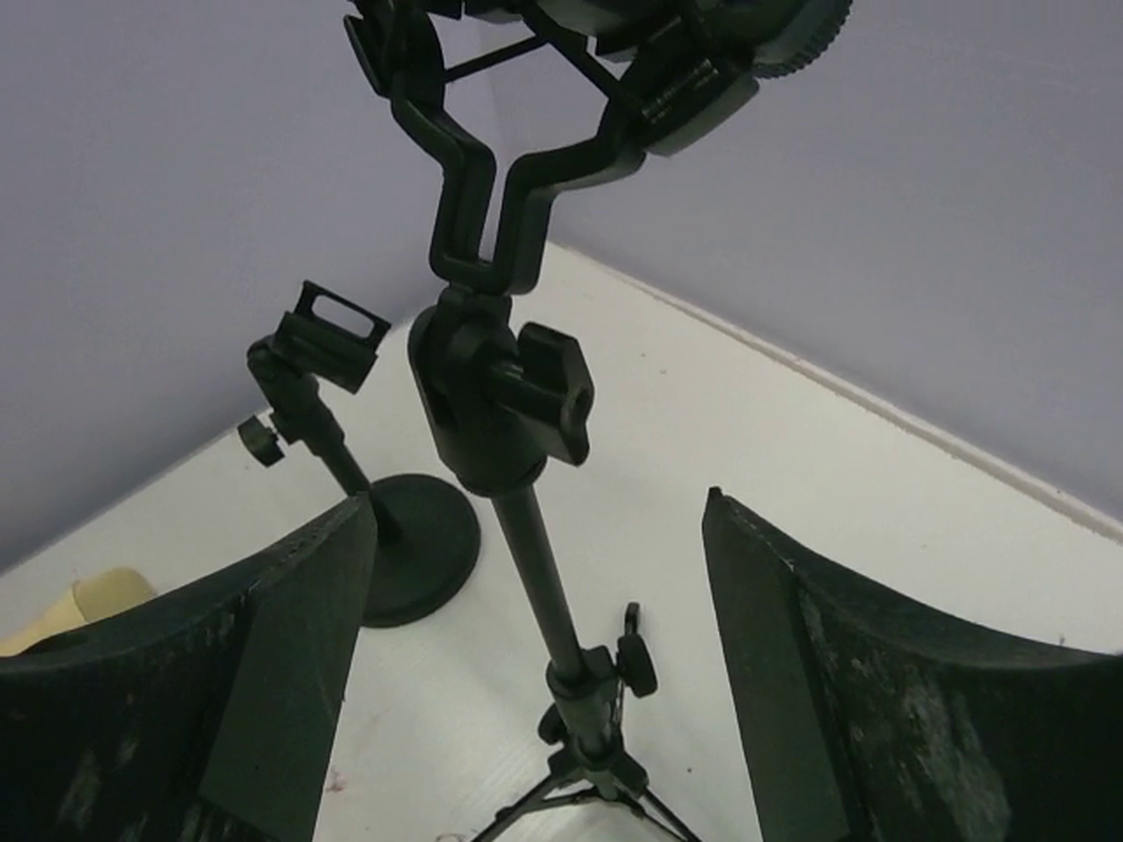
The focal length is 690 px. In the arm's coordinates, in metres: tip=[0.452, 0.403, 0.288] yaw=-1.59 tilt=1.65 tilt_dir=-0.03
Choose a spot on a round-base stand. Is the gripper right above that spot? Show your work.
Round-base stand: pixel (423, 569)
Spot straight below the gripper: (538, 515)
Gap right in the picture ≈ -0.117 m
Gap up in the picture ≈ 0.156 m (as if seen from straight overhead; perspective puts the point's pixel below the landing spot)
Picture right, in the arm's axes = (cos(yaw), sin(yaw)) = (cos(-1.59), sin(-1.59)) = (-0.019, -1.000)
Picture up, in the arm's axes = (-sin(yaw), cos(yaw)) = (1.000, -0.019)
Move = gap right × picture right + gap up × picture up = -0.117 × (-0.019, -1.000) + 0.156 × (1.000, -0.019) = (0.158, 0.114) m
New position = tip + move = (0.452, 0.403) + (0.158, 0.114) = (0.610, 0.517) m
Length of the move = √(0.158² + 0.114²) = 0.195 m
Lined up (within 0.02 m)? 0.195 ≥ 0.02, so no
